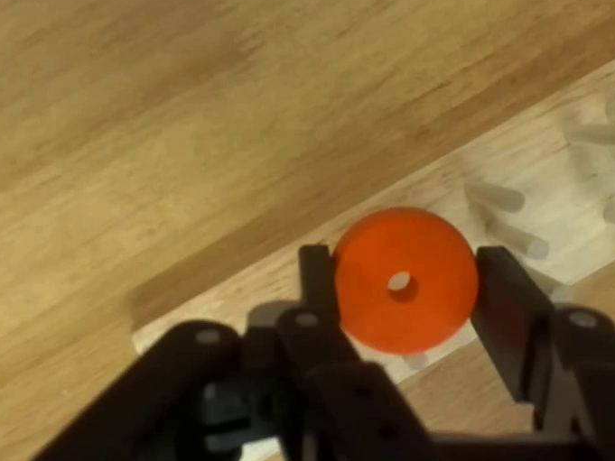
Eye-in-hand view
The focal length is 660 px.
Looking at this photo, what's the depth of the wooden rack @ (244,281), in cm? 19.9
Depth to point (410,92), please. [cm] 19.8
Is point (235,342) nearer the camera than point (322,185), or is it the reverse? point (235,342)
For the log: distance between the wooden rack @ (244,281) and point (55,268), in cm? 5.6
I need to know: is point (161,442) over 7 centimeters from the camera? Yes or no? Yes
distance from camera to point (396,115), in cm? 19.9
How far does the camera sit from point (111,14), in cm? 18.4
